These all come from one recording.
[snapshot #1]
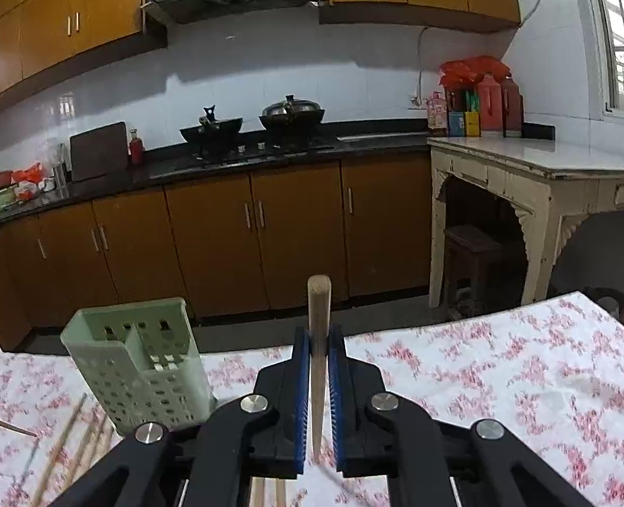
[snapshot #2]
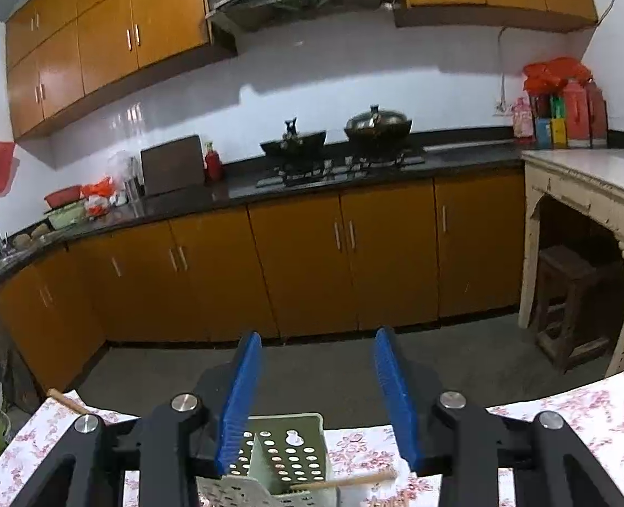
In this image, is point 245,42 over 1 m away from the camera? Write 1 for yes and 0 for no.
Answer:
1
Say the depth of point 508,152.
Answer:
1.30 m
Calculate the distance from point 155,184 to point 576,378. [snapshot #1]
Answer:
1.50 m
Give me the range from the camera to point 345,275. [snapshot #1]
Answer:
1.59 m
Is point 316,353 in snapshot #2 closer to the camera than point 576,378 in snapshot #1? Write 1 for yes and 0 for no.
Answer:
0
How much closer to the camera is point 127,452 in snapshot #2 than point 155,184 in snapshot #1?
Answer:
1.26 m
